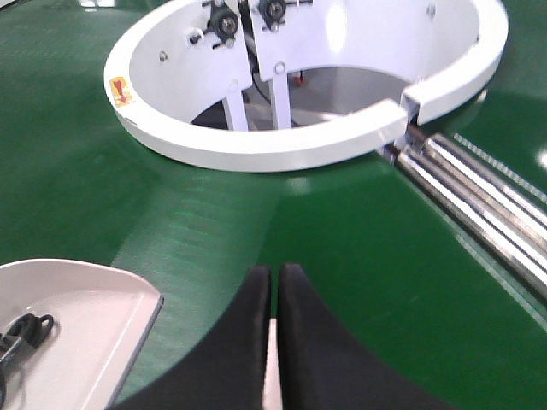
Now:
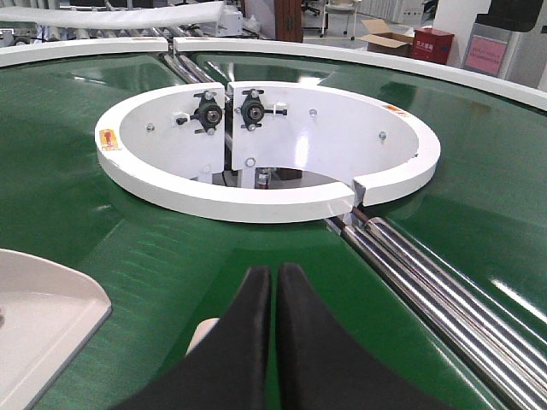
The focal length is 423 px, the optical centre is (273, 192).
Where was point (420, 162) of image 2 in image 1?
[484, 52]
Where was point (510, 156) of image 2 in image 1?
out of view
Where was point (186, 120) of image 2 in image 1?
[200, 36]
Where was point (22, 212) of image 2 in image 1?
[53, 194]
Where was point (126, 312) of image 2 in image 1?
[178, 300]
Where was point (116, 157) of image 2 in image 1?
[132, 113]
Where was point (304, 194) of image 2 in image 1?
[347, 124]
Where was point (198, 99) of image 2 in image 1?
[208, 8]
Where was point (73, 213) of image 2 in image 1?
[103, 186]
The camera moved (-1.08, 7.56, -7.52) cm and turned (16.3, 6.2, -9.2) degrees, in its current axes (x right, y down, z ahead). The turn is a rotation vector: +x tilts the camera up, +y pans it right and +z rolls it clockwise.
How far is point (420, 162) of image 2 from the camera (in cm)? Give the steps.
Same point in image 1: (484, 52)
Lens distortion: small
With the camera's turn undone = (484, 52) rotated by (-16.3, -6.2, 9.2) degrees = (431, 209)
Disparity in y = 209 − 162 = 47 px
Pixels from centre = 209 − 192 = 17 px
Depth = (focal length × move down − pixels from centre × move ahead) / disparity = (423 × 7.56 − 17 × (-7.52)) / 47 = (3197.88 − (-127.84)) / 47 = 3325.72 / 47 = 70.8 cm
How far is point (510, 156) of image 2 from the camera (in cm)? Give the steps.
Same point in image 1: out of view, so can't triangulate
Estimated depth ≈ 87.9 cm
